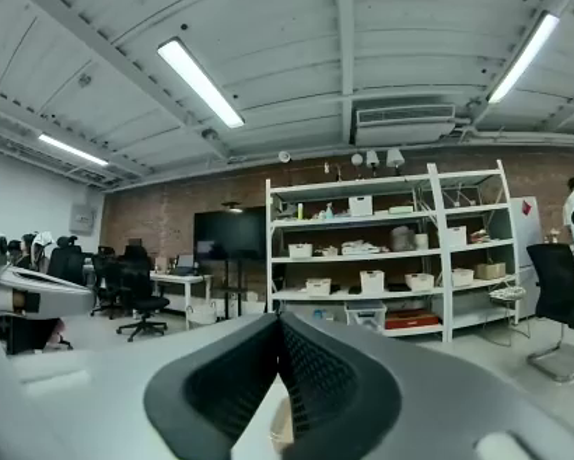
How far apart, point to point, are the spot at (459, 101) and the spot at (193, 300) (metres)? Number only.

5.102

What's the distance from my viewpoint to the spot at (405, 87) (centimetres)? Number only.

201.8

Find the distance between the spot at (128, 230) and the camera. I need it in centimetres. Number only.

388.0

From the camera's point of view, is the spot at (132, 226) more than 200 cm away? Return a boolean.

True

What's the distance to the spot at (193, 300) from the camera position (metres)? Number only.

3.333

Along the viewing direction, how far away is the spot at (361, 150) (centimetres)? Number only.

298.0

